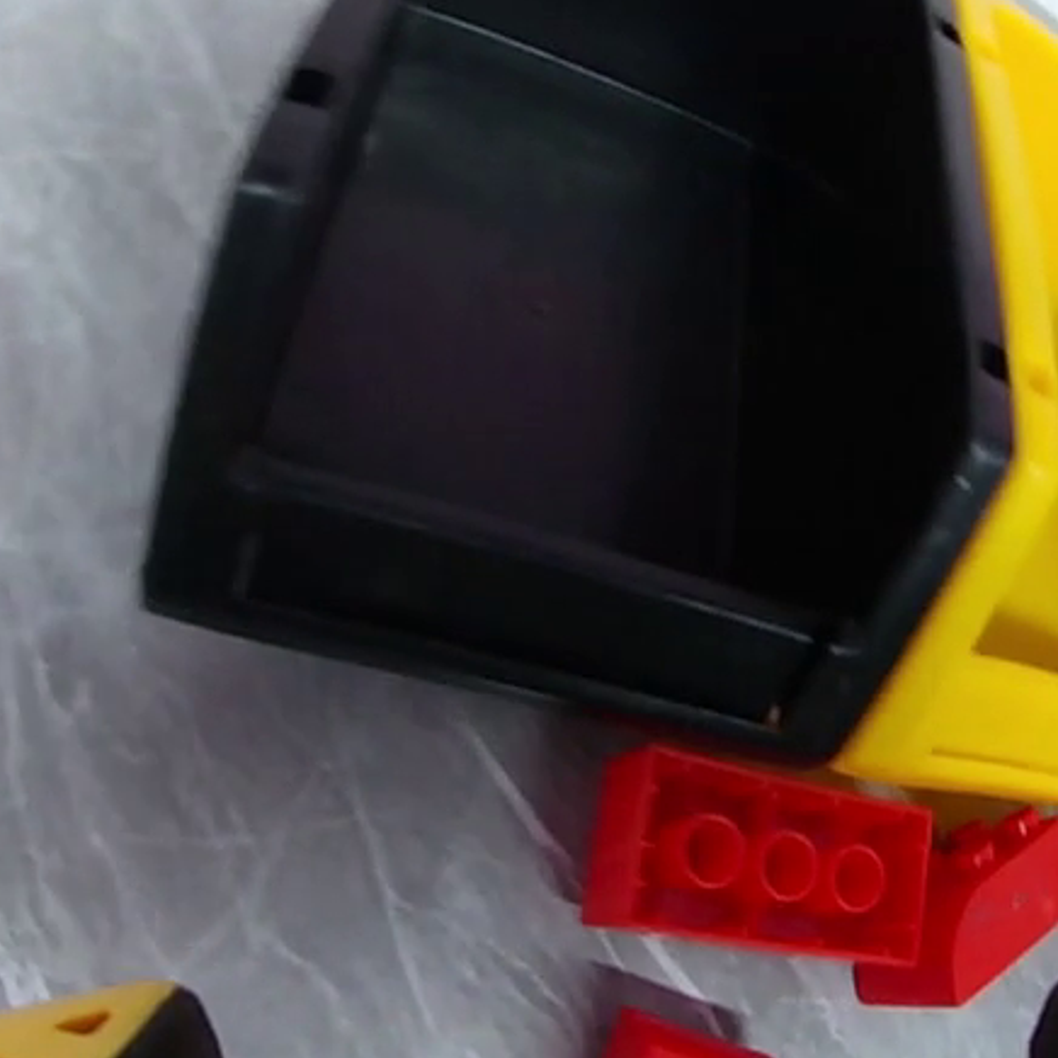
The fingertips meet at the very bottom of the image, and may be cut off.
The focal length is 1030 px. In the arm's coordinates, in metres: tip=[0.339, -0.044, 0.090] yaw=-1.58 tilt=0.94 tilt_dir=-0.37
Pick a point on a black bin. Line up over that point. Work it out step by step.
Black bin: pixel (595, 389)
Spot straight below the gripper: (426, 987)
Gap right in the image ≈ 0.029 m
Gap up in the image ≈ 0.120 m
Image right, in the arm's axes = (cos(yaw), sin(yaw)) = (cos(-1.58), sin(-1.58)) = (-0.009, -1.000)
Image up, in the arm's axes = (-sin(yaw), cos(yaw)) = (1.000, -0.009)
Move = gap right * image right + gap up * image up = 0.029 * (-0.009, -1.000) + 0.120 * (1.000, -0.009) = (0.120, -0.030) m
New position = tip + move = (0.339, -0.044) + (0.120, -0.030) = (0.459, -0.074) m
Length of the move = sqrt(0.120^2 + (-0.030)^2) = 0.124 m
Lined up before moving (within 0.02 m)? 0.124 >= 0.02, so no
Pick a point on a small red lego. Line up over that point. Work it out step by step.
Small red lego: pixel (1008, 879)
Spot straight below the gripper: (426, 987)
Gap right in the image ≈ 0.107 m
Gap up in the image ≈ 0.018 m
Image right, in the arm's axes = (cos(yaw), sin(yaw)) = (cos(-1.58), sin(-1.58)) = (-0.009, -1.000)
Image up, in the arm's axes = (-sin(yaw), cos(yaw)) = (1.000, -0.009)
Move = gap right * image right + gap up * image up = 0.107 * (-0.009, -1.000) + 0.018 * (1.000, -0.009) = (0.017, -0.107) m
New position = tip + move = (0.339, -0.044) + (0.017, -0.107) = (0.356, -0.151) m
Length of the move = sqrt(0.017^2 + (-0.107)^2) = 0.108 m
Lined up before moving (within 0.02 m)? 0.108 >= 0.02, so no
